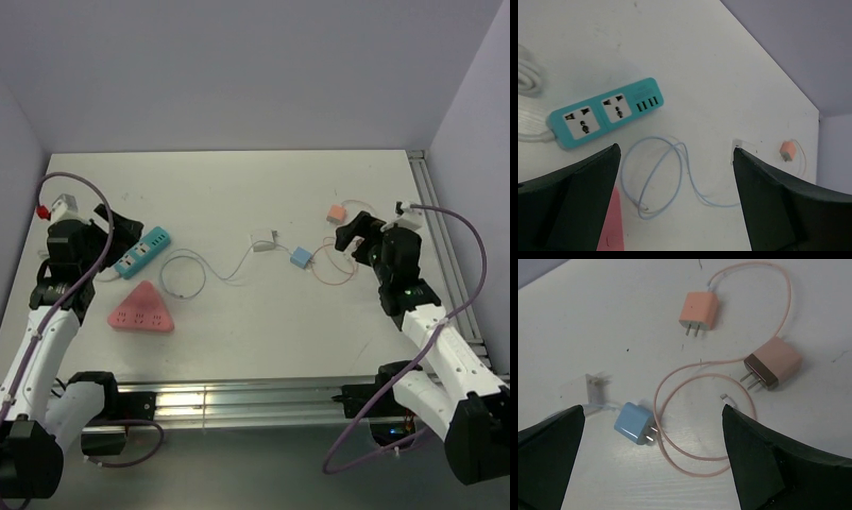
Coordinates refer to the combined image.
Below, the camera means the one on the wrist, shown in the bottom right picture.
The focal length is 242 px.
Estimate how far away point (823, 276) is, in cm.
27.9
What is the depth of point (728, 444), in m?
0.134
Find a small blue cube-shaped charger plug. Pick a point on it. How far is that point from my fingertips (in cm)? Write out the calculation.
Where the fingertips would meet: at (652, 412), depth ≈ 14.9 cm
Small blue cube-shaped charger plug: at (635, 423), depth ≈ 30.6 cm
Forward = object depth - fingertip depth = 30.6 - 14.9 = 15.7 cm
Right of the fingertips ≈ -2.5 cm
Down from the fingertips ≈ 3.4 cm
Straight-line distance = sqrt(forward^2 + right^2 + down^2) = sqrt(15.7^2 + (-2.5)^2 + 3.4^2) = 16.3 cm
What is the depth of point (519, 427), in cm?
45.0
